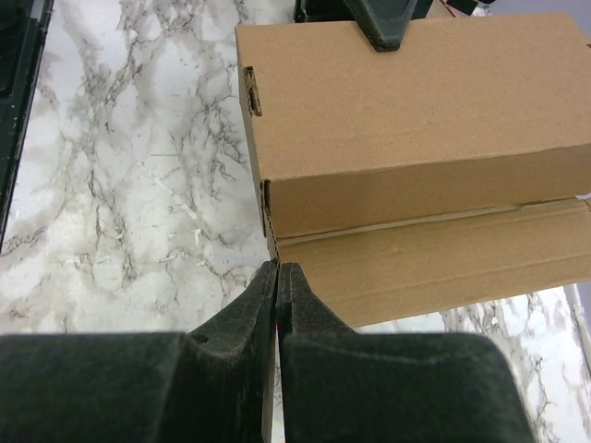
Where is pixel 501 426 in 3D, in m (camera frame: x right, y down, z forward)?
(0.017, 0.016, 0.029)

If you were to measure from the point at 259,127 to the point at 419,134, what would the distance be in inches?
2.61

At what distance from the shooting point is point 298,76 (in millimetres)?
160

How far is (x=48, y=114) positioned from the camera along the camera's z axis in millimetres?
386

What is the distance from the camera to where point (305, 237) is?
0.18m

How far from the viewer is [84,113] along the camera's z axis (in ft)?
1.30

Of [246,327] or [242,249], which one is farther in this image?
[242,249]

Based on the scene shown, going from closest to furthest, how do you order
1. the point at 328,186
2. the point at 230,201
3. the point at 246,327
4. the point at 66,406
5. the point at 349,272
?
the point at 66,406
the point at 246,327
the point at 328,186
the point at 349,272
the point at 230,201

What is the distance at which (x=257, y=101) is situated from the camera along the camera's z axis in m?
0.15

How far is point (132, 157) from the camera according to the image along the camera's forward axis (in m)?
0.40

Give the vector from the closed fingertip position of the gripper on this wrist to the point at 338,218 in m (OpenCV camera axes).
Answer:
(0.026, -0.021, 0.021)

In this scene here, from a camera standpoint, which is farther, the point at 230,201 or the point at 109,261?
the point at 230,201

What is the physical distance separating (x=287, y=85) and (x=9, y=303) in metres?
0.33

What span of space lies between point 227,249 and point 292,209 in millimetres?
256

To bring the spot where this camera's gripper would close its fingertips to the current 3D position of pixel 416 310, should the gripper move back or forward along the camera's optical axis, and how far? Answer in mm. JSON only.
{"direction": "forward", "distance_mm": 24}

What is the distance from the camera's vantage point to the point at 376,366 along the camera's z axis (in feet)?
0.11

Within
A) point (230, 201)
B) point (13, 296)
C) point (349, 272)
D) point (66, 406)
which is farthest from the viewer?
point (230, 201)

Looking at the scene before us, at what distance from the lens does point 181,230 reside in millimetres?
389

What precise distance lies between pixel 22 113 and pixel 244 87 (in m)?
0.35

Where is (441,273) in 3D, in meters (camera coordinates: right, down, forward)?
(0.072, 0.025, 0.179)

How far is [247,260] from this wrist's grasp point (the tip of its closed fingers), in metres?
0.26

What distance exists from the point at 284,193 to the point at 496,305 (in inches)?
17.85

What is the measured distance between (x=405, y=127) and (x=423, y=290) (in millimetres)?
78

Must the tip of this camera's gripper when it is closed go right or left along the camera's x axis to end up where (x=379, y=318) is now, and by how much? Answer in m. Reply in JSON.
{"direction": "right", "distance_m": 0.045}

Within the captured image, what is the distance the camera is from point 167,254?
1.237 ft

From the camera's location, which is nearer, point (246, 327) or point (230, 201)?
point (246, 327)

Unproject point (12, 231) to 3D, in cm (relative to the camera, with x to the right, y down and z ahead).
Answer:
(-27.0, 0.8, 34.1)
